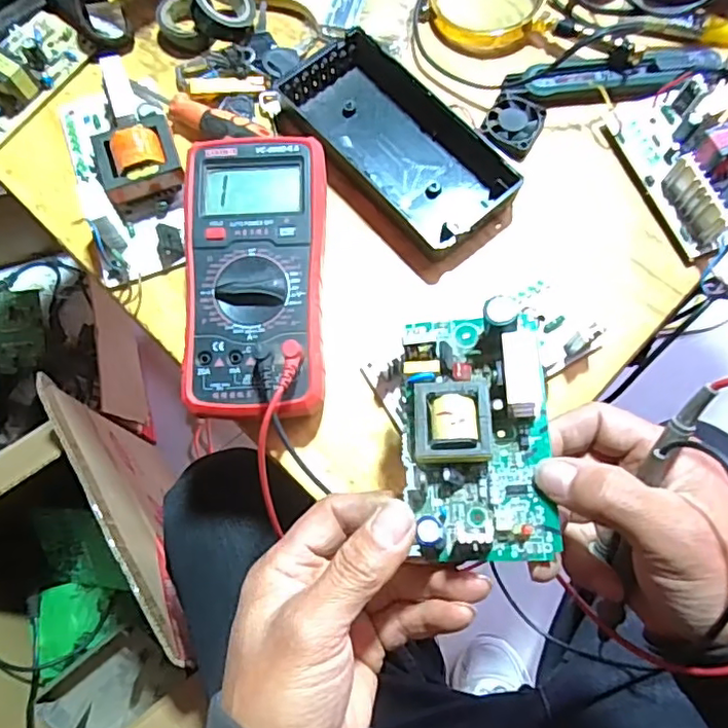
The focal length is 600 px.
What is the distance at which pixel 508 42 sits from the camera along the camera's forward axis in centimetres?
47.2

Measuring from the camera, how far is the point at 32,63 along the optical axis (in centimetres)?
46.7

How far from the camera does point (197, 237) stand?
38.4 cm

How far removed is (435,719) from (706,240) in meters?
0.39

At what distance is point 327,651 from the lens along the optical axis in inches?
9.42

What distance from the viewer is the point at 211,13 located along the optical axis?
46.2 centimetres

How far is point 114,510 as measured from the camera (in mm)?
575

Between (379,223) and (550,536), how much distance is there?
0.818 feet

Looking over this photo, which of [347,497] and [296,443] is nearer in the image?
[347,497]

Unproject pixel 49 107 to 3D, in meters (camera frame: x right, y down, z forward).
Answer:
(-0.247, -0.201, 0.474)

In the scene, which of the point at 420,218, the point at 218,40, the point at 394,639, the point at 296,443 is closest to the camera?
the point at 394,639

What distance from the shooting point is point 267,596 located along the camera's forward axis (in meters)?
0.27

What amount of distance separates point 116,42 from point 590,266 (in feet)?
1.34

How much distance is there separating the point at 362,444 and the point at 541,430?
0.13 metres

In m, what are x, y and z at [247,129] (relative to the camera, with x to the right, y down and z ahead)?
(-0.084, -0.168, 0.432)

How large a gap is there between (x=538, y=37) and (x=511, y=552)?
1.321ft

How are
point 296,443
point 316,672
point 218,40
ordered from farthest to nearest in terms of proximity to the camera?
1. point 218,40
2. point 296,443
3. point 316,672

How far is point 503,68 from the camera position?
0.46 metres

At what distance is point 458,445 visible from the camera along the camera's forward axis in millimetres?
282

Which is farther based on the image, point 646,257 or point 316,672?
point 646,257

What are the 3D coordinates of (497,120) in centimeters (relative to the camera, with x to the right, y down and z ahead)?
(9.8, -17.9, 44.5)

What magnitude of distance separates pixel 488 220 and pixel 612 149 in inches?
4.33

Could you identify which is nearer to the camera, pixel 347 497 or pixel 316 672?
pixel 316 672
